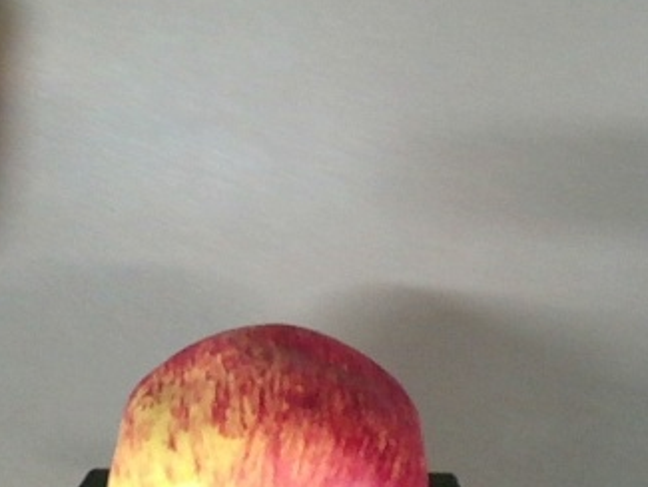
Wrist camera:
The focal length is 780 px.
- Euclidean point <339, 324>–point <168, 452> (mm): 121
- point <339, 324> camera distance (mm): 249
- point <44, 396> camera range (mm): 269
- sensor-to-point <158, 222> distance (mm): 256
